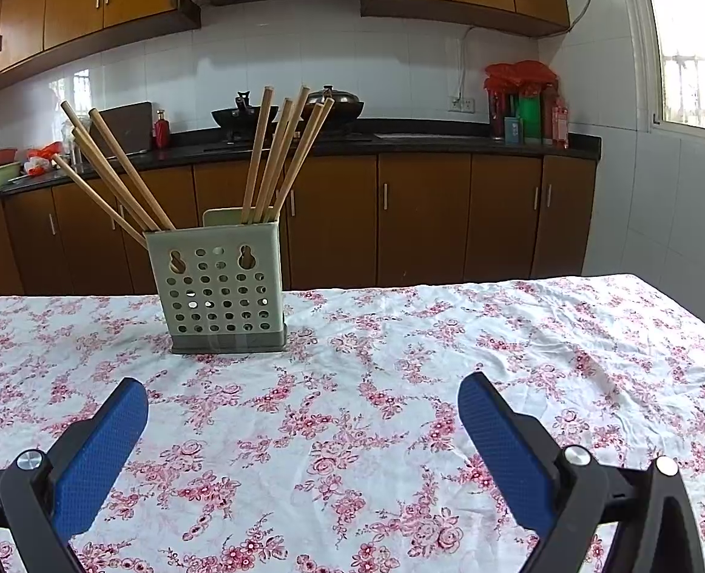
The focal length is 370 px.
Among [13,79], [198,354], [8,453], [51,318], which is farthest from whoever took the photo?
[13,79]

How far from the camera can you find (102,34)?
120.0 cm

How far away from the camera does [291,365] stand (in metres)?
0.360

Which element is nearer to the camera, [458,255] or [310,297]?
[310,297]

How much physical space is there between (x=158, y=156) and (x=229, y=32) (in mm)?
811

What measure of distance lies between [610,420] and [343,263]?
4.445 ft

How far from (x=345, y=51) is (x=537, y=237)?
1336 mm

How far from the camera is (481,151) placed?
1432mm

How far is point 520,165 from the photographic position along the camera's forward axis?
4.819ft

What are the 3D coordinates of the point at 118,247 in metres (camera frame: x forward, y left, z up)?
(1.417, 1.026, 0.165)

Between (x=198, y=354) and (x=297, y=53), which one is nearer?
(x=198, y=354)

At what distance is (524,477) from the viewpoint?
0.250 feet

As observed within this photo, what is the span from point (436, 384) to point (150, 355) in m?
0.296

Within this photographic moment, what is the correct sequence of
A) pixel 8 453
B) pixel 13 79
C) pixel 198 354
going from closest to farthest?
pixel 8 453
pixel 198 354
pixel 13 79

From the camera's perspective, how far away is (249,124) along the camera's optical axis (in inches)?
57.55

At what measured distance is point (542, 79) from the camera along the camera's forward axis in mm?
1611

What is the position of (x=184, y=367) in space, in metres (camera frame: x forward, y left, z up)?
(0.344, 0.167, -0.083)

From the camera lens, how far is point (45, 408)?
0.836 feet

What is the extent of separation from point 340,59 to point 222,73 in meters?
0.622

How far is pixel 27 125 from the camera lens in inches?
60.49

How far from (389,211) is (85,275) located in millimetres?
1434

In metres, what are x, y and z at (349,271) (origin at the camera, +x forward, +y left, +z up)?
(1.593, 0.014, 0.063)

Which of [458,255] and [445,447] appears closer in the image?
[445,447]
